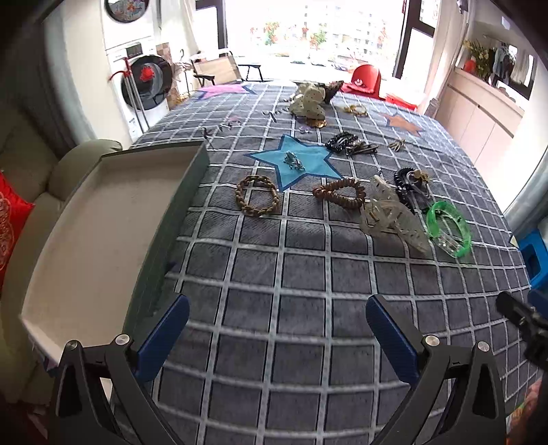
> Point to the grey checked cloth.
(274, 273)
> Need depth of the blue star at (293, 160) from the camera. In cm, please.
The distance from the camera to the blue star at (293, 160) comes out to 27.2 cm.
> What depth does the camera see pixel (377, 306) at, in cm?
Along the camera's viewing axis, pixel (377, 306) is 9.3 cm out.
